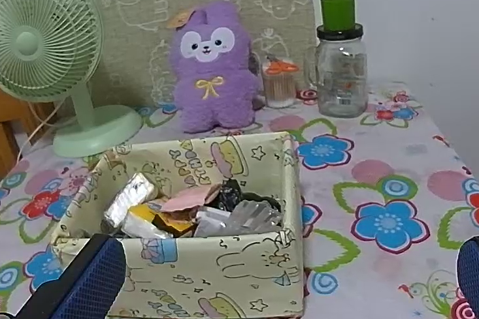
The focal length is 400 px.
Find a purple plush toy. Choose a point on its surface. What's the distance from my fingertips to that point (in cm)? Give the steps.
Where the fingertips would meet: pixel (293, 235), depth: about 12.9 cm
Purple plush toy: pixel (215, 87), depth: about 61.5 cm
Forward = object depth - fingertip depth = 61.5 - 12.9 = 48.6 cm
Right of the fingertips: about -11.7 cm
Down from the fingertips: about -9.3 cm
Total distance = sqrt(forward^2 + right^2 + down^2) = sqrt(48.6^2 + (-11.7)^2 + (-9.3)^2) = 50.8 cm
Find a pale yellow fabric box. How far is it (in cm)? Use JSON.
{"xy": [251, 276], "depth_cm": 27.7}
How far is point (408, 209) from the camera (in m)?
0.418
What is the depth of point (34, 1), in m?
0.450
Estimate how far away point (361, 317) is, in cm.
30.0
